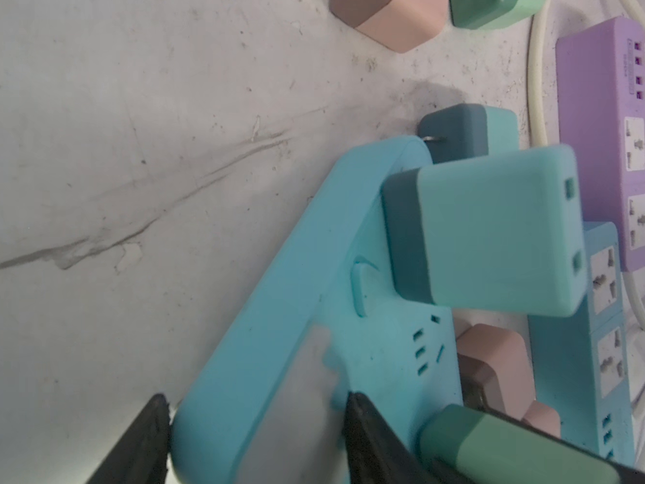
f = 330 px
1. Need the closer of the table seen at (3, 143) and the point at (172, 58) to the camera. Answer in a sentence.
Comparing the table seen at (3, 143) with the point at (172, 58), the nearer to the camera is the table seen at (3, 143).
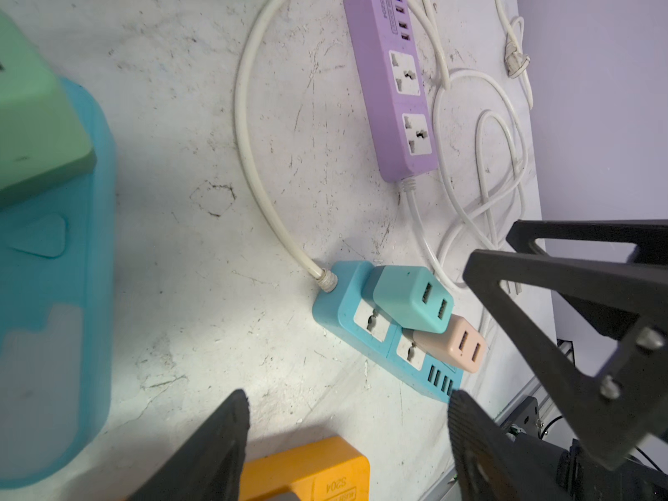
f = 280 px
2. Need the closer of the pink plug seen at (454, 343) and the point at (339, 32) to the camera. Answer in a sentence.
Comparing the pink plug seen at (454, 343) with the point at (339, 32), the nearer to the camera is the pink plug seen at (454, 343).
